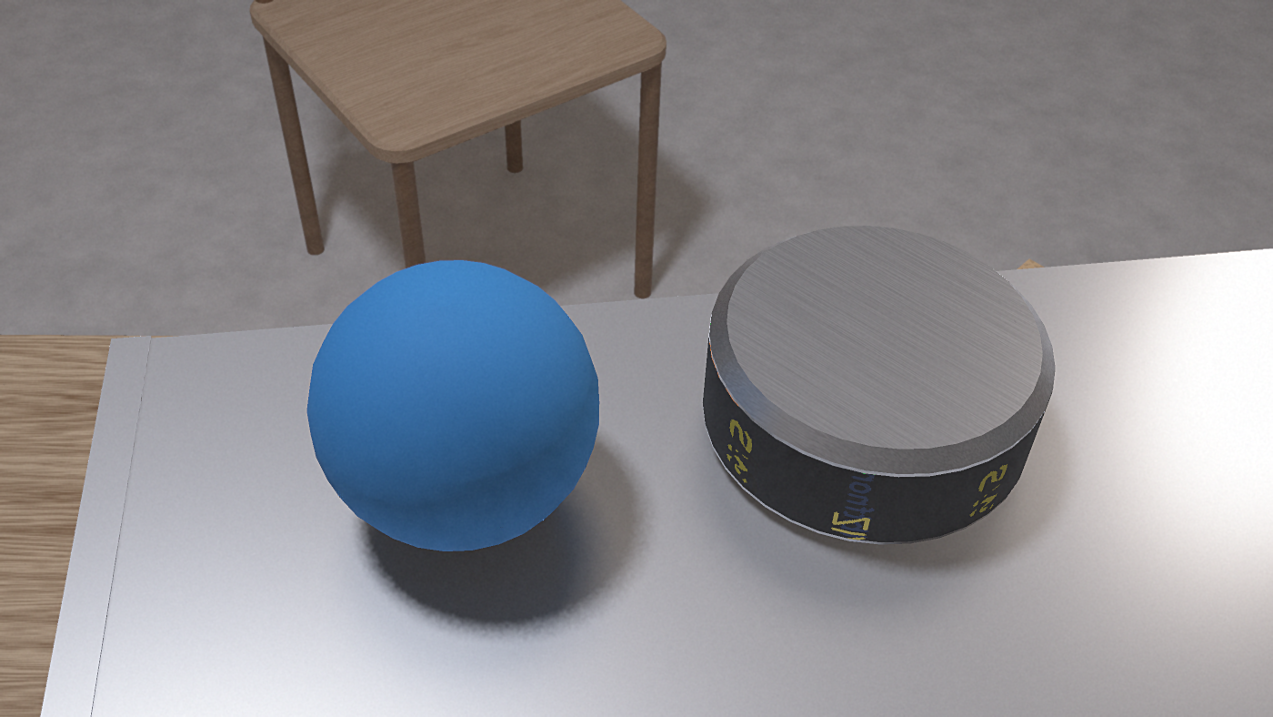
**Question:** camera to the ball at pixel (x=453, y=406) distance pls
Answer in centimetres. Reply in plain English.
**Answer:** The z-distance from the camera to the ball at pixel (x=453, y=406) is 27.2cm.

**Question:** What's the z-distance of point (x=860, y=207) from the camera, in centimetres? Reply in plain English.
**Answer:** Point (x=860, y=207) appears at a camera distance of 224.5cm.

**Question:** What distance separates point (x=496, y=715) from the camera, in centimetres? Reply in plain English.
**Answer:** The range from the camera to point (x=496, y=715) is 28.8cm.

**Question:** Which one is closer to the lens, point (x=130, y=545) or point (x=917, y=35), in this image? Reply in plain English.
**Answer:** Between point (x=130, y=545) and point (x=917, y=35), the one that comes first in depth is point (x=130, y=545).

